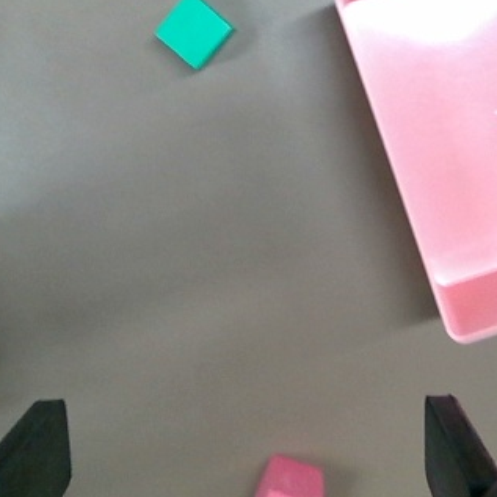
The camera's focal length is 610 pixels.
1. please estimate depth for the green cube
roughly 525 millimetres
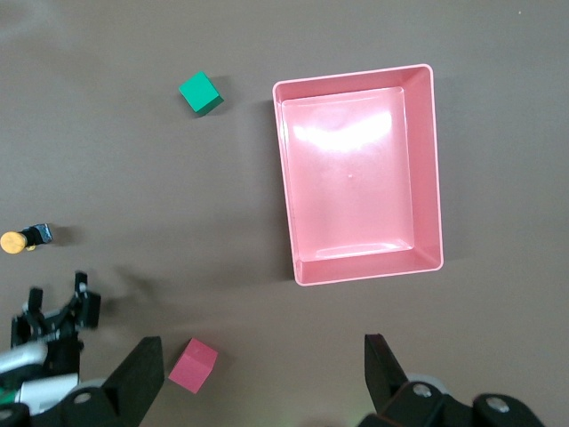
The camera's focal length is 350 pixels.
2. please estimate depth for the green cube
roughly 560 millimetres
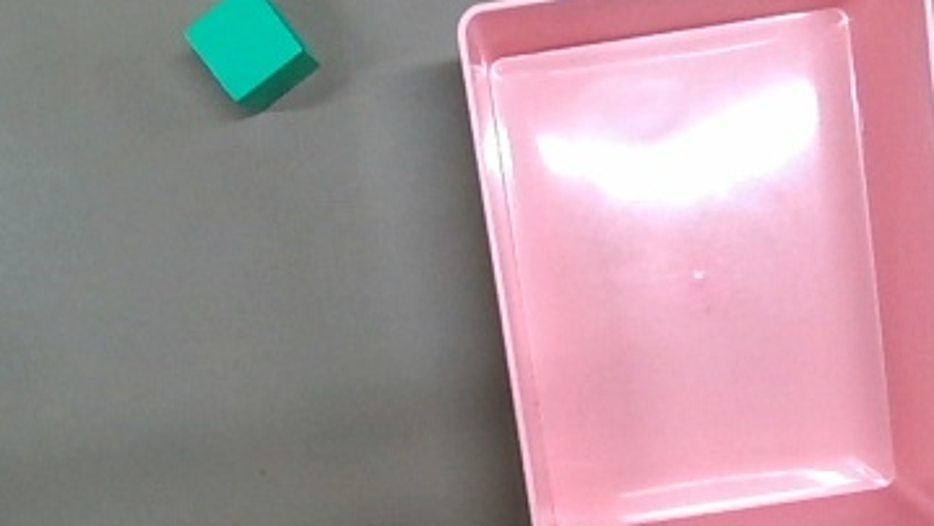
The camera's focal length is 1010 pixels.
3. please estimate depth for the pink tray
roughly 617 millimetres
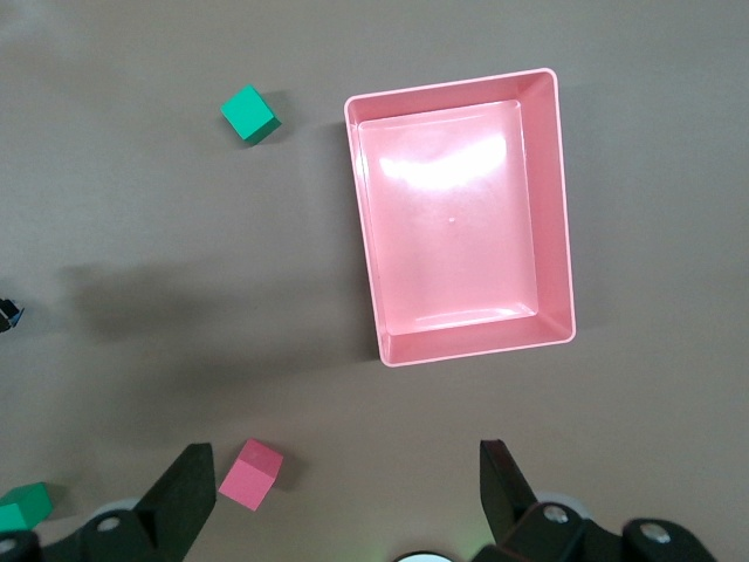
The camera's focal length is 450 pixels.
4. please estimate depth for the pink tray
roughly 614 millimetres
